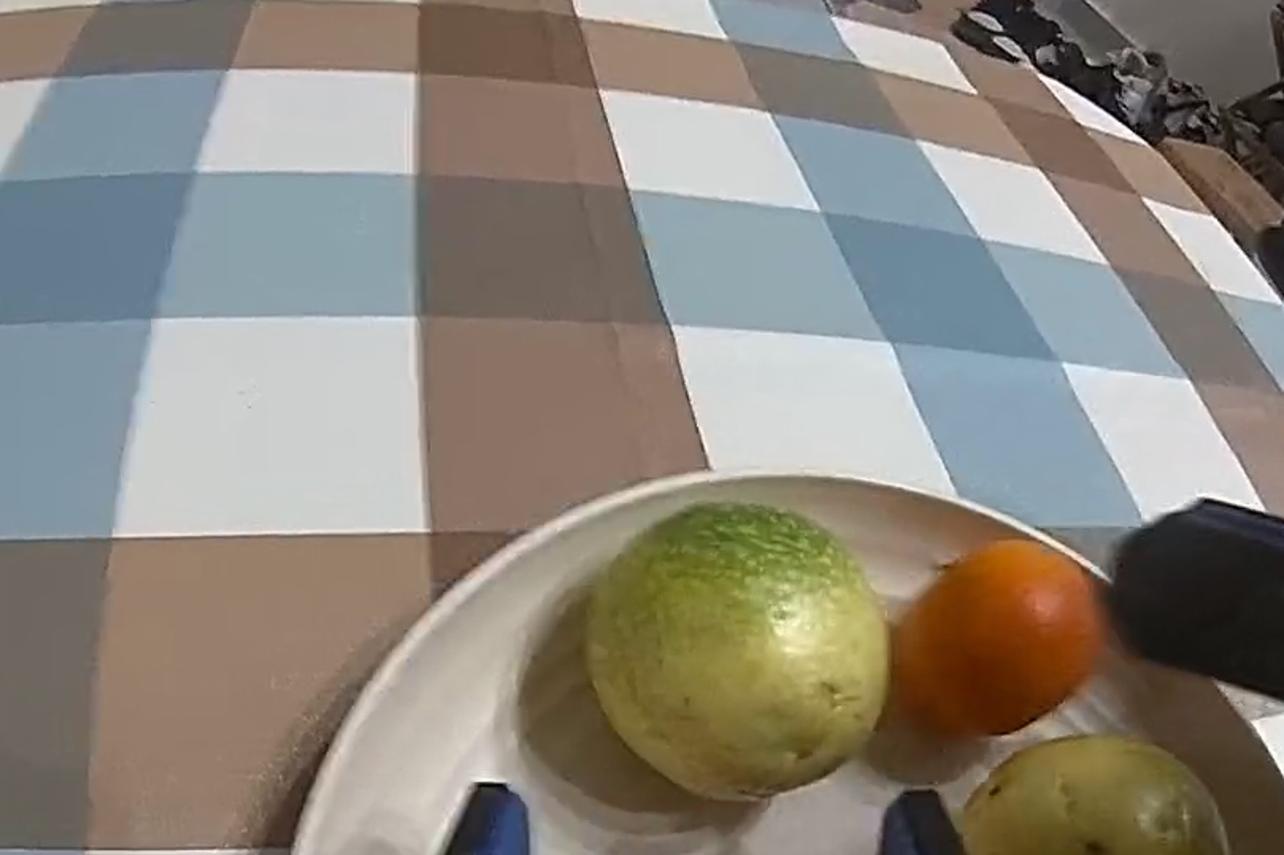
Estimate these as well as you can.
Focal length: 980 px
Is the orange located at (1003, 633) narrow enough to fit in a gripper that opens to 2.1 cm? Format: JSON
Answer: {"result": false}
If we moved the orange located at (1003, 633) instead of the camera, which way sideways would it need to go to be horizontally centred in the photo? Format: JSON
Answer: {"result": "left"}
